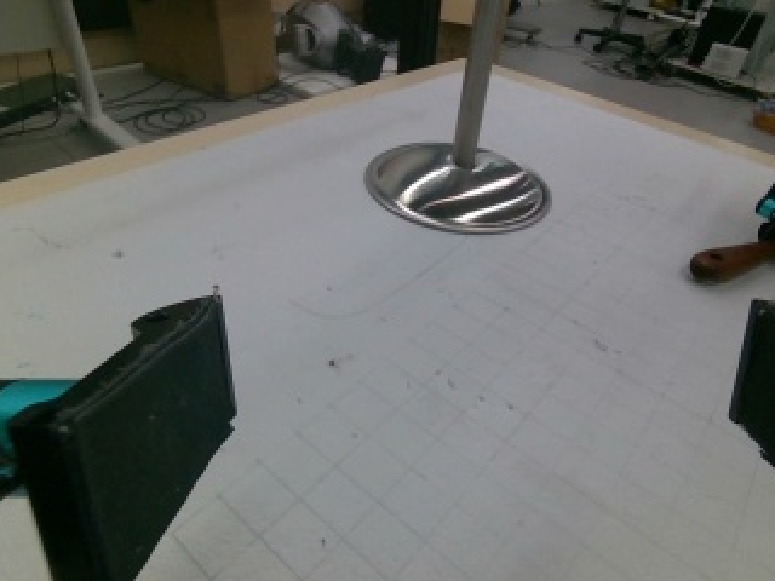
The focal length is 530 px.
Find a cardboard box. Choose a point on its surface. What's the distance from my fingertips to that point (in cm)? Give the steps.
Where the fingertips would meet: pixel (474, 325), depth ≈ 11.4 cm
Cardboard box: pixel (204, 39), depth ≈ 202.7 cm
Forward = object depth - fingertip depth = 202.7 - 11.4 = 191.3 cm
Right of the fingertips ≈ -88.2 cm
Down from the fingertips ≈ -98.0 cm
Total distance = √(forward² + right² + down²) = √(191.3² + (-88.2)² + (-98.0)²) = 232.3 cm
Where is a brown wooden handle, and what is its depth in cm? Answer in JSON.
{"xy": [718, 265], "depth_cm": 35.1}
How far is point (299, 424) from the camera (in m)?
0.233
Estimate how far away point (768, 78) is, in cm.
311.0
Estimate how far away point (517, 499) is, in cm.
21.6
